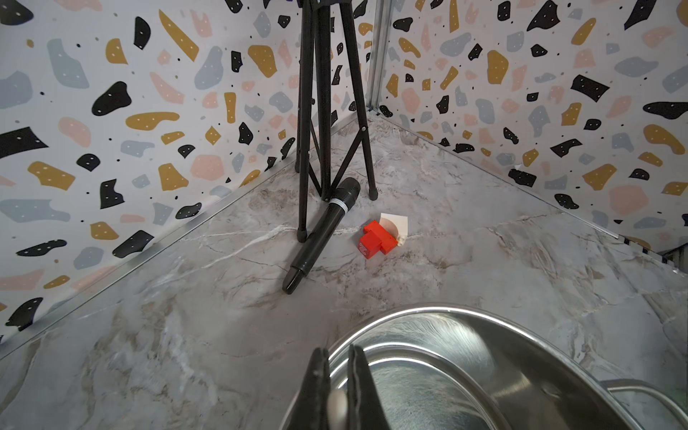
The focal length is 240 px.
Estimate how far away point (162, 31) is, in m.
0.307
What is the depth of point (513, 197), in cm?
50.0
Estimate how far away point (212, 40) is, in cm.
35.1
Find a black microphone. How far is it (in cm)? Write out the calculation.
Pixel: (345, 196)
Edge pixels: (287, 293), (355, 179)
Apparent size = √((355 - 287)² + (293 - 179)²) = 133 px
Actual size ≈ 22.6 cm
Depth = focal length × actual size / apparent size = 240 × 22.6 / 133 = 40.8 cm
